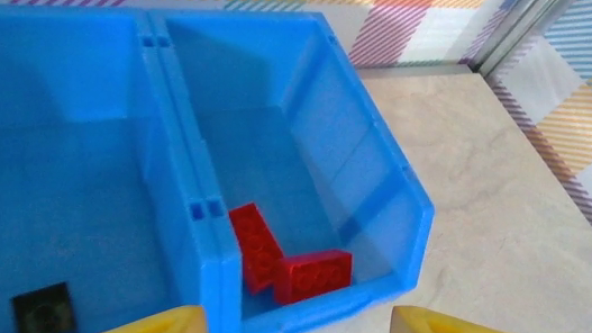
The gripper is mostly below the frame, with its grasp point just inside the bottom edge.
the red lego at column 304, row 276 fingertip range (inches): 9.1
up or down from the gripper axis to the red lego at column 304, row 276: down
